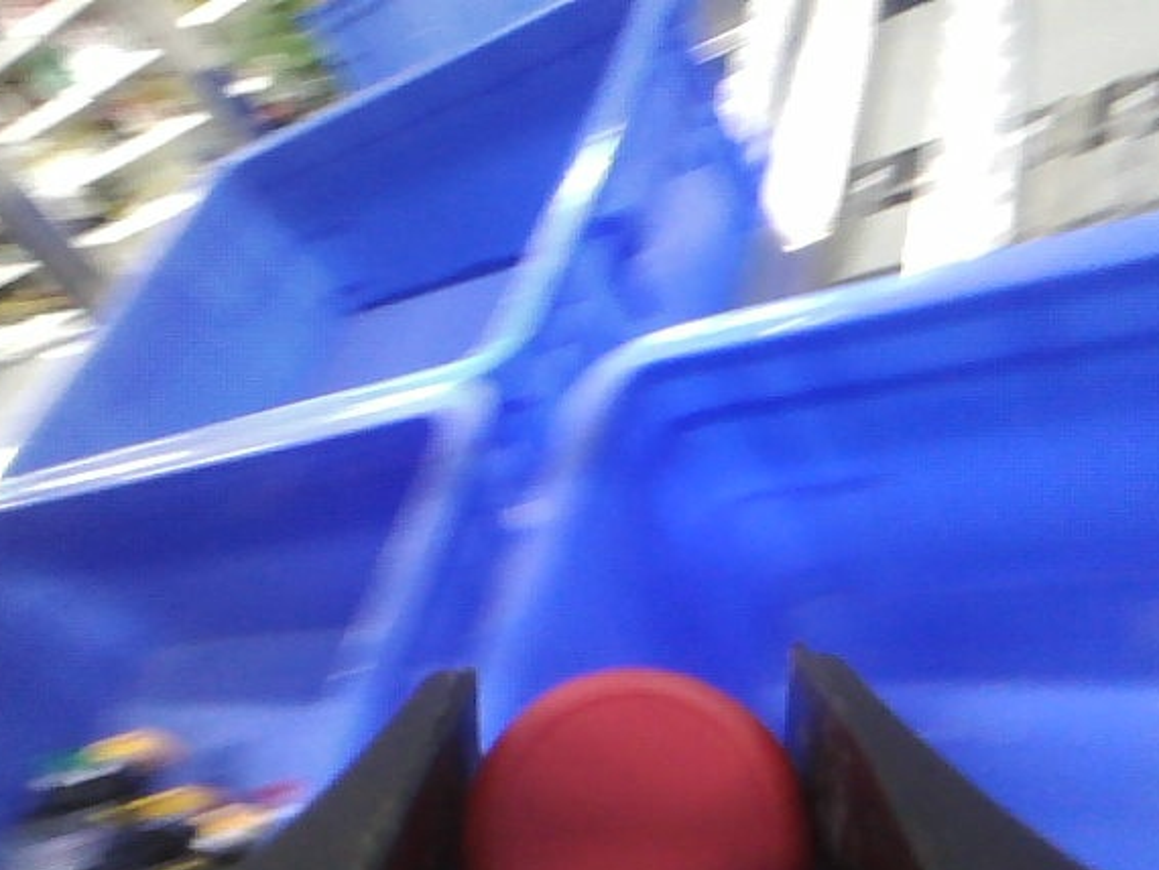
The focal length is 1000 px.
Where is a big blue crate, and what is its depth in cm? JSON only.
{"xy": [527, 204], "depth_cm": 74.7}
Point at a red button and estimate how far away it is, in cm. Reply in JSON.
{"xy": [641, 834], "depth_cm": 10.0}
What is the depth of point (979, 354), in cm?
30.7
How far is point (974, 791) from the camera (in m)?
0.085
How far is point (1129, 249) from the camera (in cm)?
27.0
